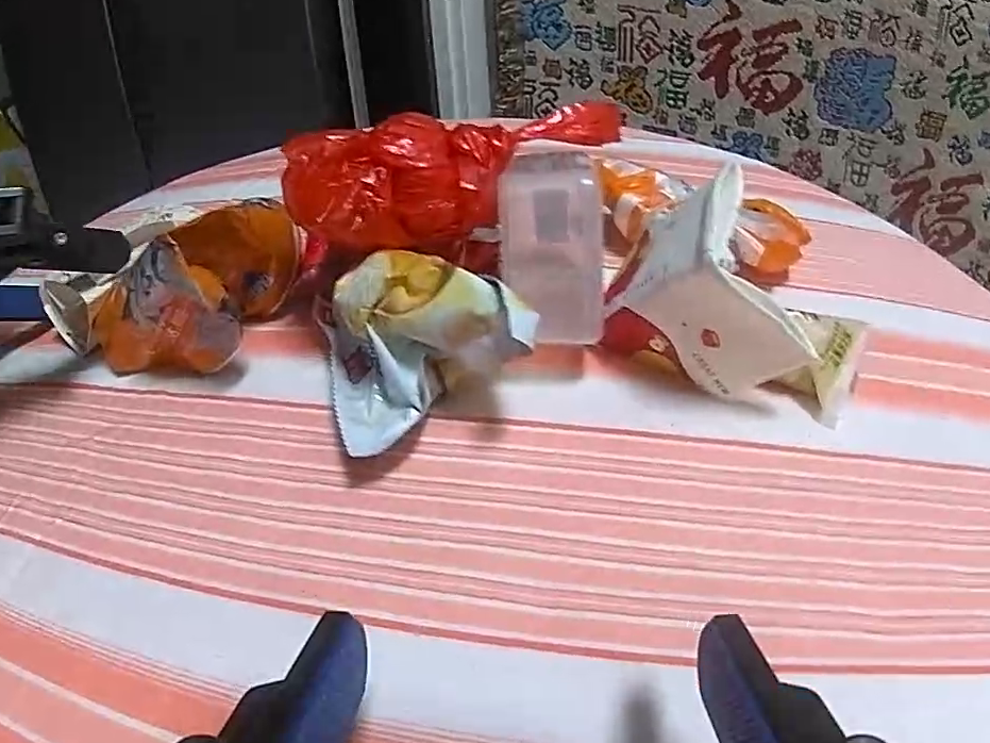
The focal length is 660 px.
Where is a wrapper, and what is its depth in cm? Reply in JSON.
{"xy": [408, 324], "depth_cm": 19.0}
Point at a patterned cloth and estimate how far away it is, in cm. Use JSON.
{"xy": [899, 12], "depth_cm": 47.2}
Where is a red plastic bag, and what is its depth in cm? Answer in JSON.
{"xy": [414, 180], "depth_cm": 20.2}
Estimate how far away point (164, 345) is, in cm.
22.2
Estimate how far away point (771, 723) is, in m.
0.083
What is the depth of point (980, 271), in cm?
63.8
